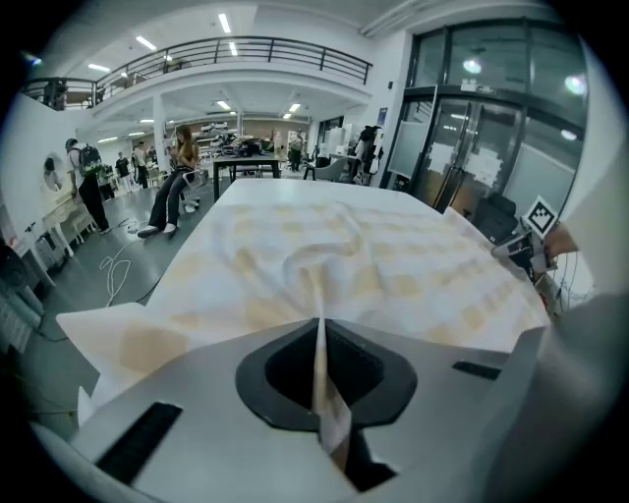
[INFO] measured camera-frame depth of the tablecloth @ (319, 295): 5.7 in
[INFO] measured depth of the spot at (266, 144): 58.2 in
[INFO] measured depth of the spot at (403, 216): 13.8 in
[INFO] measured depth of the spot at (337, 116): 172.2 in
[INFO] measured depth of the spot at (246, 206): 10.4 in
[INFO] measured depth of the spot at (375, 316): 5.3 in
